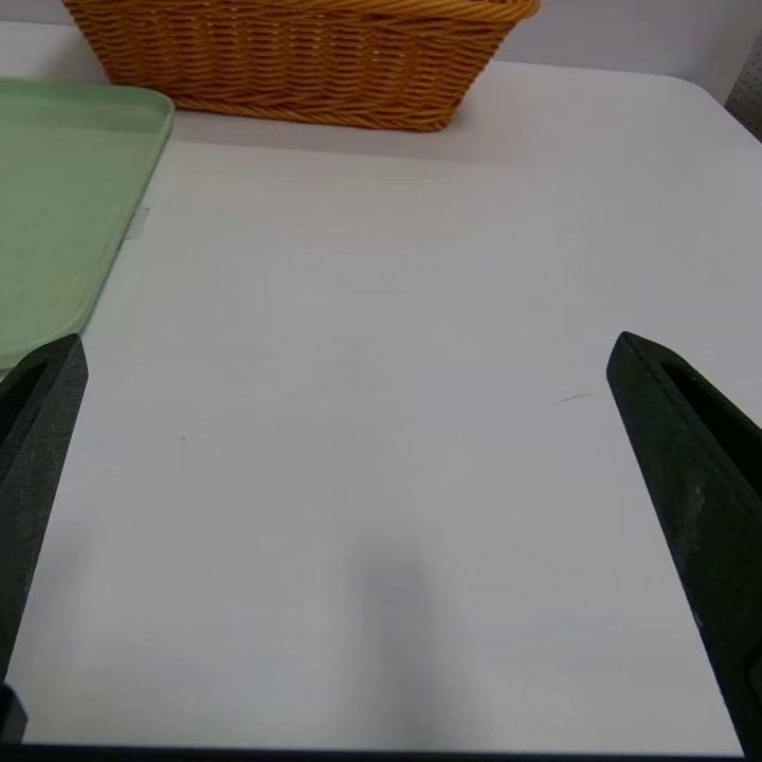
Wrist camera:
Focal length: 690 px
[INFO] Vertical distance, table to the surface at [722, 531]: 115 millimeters
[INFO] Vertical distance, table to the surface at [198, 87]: 17 millimeters
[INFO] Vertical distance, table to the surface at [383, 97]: 24 millimeters
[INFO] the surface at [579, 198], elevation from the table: 0 millimeters
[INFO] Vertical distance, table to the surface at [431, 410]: 0 millimeters
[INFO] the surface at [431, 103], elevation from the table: 23 millimeters
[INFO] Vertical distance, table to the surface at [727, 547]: 115 millimeters
